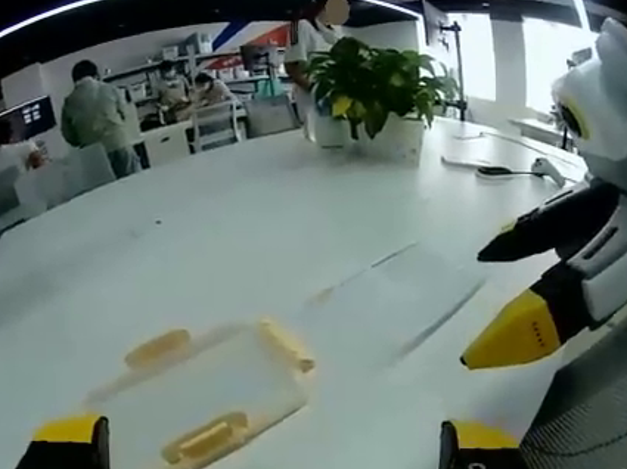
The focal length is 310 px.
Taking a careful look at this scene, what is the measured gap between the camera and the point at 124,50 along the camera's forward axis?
3.880 m

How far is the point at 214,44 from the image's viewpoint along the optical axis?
4747 mm

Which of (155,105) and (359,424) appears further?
(155,105)

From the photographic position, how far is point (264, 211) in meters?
0.527

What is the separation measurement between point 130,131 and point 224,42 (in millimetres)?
3429

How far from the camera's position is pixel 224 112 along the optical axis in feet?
10.571

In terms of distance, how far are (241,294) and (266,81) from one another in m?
4.944

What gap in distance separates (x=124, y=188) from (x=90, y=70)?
240.1 centimetres

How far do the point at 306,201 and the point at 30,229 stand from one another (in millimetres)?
842

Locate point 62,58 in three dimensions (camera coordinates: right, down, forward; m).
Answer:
(-3.768, -3.043, 3.140)

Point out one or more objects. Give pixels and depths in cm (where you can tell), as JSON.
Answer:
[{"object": "clear plastic food container", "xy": [198, 397]}, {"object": "white table", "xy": [253, 238], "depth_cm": 43.9}, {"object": "potted plant", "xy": [379, 90], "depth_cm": 70.1}, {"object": "cable", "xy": [496, 171]}]

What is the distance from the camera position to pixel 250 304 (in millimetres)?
308

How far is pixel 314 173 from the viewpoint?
0.711 metres

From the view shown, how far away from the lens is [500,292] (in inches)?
11.80

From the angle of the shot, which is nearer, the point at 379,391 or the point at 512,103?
the point at 379,391

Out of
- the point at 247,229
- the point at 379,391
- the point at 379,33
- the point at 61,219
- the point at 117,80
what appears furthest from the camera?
the point at 379,33

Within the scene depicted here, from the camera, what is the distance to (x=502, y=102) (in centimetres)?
411.5

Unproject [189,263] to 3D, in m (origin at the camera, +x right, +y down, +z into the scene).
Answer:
(-0.163, 0.036, 0.388)
